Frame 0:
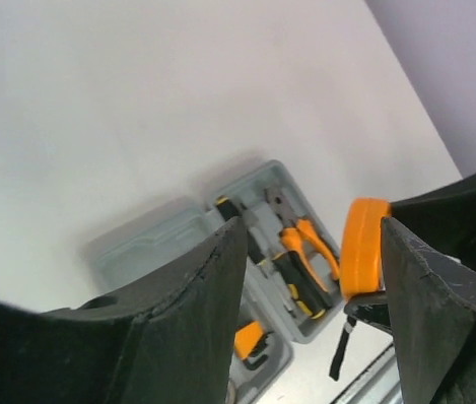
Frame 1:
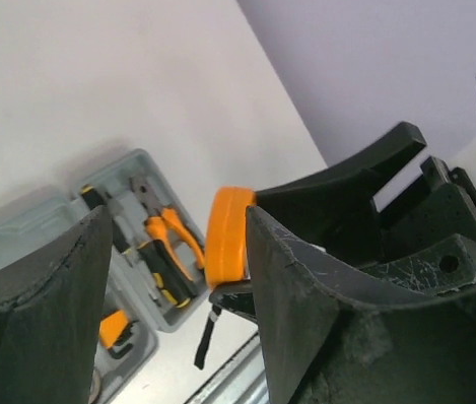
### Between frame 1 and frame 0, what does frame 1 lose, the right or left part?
Left.

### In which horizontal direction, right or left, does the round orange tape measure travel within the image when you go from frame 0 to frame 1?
Left.

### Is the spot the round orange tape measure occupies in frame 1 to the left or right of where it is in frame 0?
Left.

